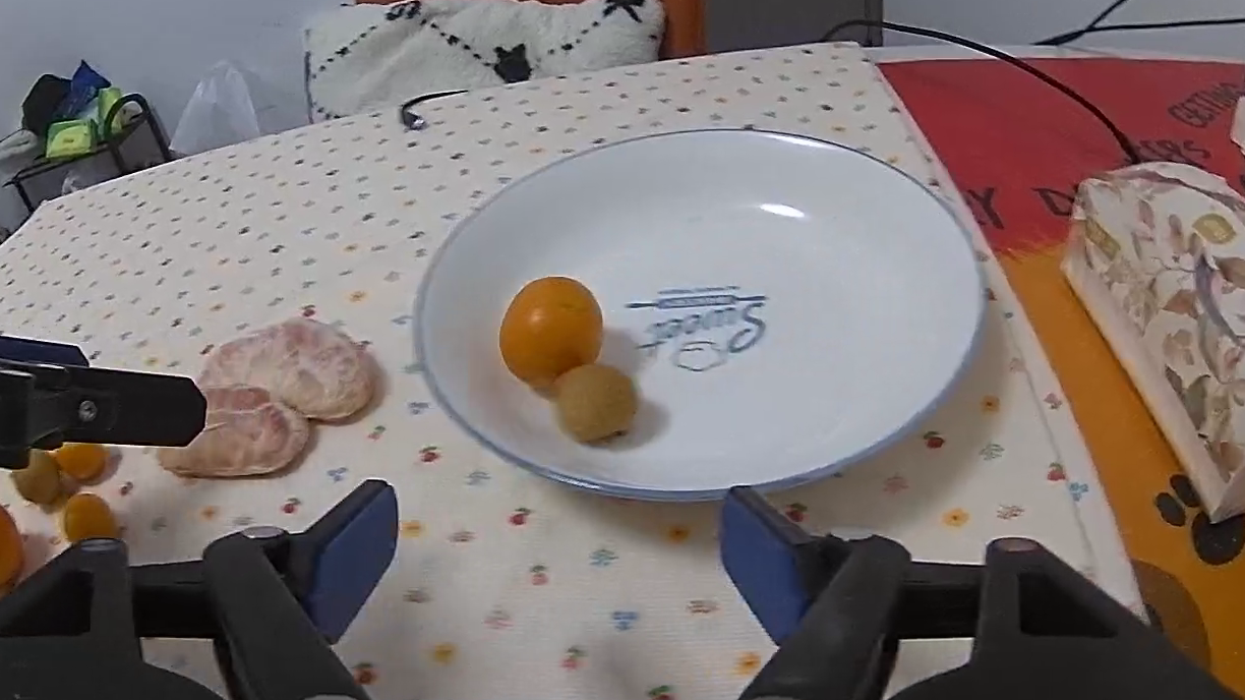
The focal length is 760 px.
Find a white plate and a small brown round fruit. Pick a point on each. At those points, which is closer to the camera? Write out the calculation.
White plate: pixel (789, 297), depth ≈ 29.5 cm
Small brown round fruit: pixel (597, 403), depth ≈ 24.2 cm
Comparison: 24.2 < 29.5
Closer to the camera: small brown round fruit
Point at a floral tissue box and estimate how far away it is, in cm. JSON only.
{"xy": [1185, 274], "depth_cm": 19.3}
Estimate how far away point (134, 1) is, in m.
1.624
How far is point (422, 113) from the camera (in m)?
0.536
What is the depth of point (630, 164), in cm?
34.7
